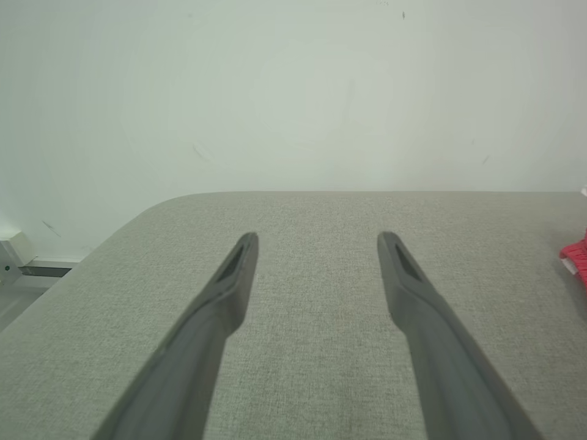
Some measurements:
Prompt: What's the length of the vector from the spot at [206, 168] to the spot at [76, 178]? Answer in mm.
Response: Approximately 353 mm

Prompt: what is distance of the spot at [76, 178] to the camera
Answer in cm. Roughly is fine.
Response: Approximately 76 cm

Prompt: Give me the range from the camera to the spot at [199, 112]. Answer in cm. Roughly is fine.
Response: Approximately 64 cm

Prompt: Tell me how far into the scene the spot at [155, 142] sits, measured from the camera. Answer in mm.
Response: Approximately 683 mm

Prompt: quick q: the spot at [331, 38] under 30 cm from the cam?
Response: No

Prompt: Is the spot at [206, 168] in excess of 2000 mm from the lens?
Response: No

